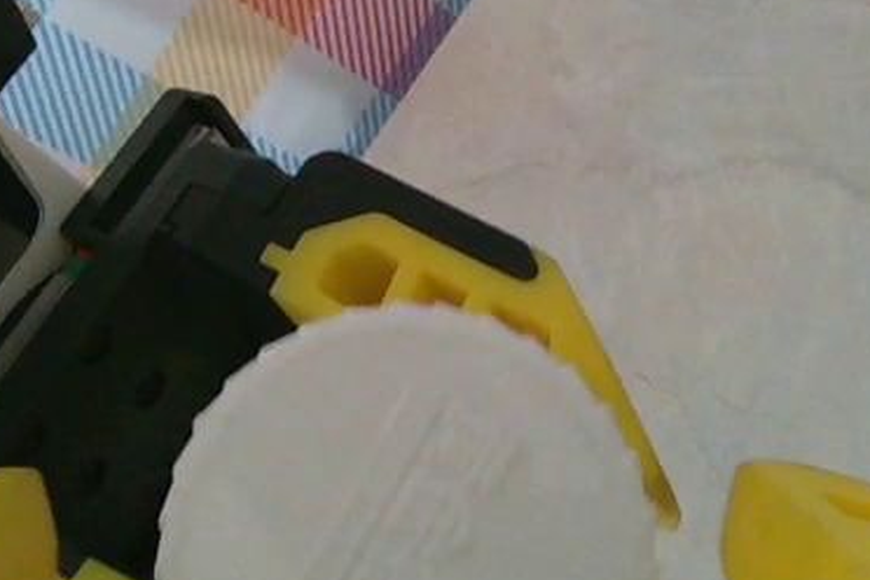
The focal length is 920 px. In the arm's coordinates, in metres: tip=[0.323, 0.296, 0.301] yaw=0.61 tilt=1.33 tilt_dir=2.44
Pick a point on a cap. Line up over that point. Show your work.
Cap: pixel (408, 522)
Spot straight below the gripper: (382, 516)
Gap right in the picture ≈ 0.014 m
Gap up in the picture ≈ -0.008 m
Picture right, in the arm's axes = (cos(yaw), sin(yaw)) = (cos(0.61), sin(0.61)) = (0.820, 0.573)
Picture up, in the arm's axes = (-sin(yaw), cos(yaw)) = (-0.573, 0.820)
Move = gap right × picture right + gap up × picture up = 0.014 × (0.820, 0.573) + (-0.008) × (-0.573, 0.820) = (0.016, 0.001) m
Goal = tip + move = (0.323, 0.296) + (0.016, 0.001) = (0.339, 0.297) m
Distance to move = √(0.016² + 0.001²) = 0.016 m
Lined up to begin with (within 0.02 m)? 0.016 < 0.02, so yes
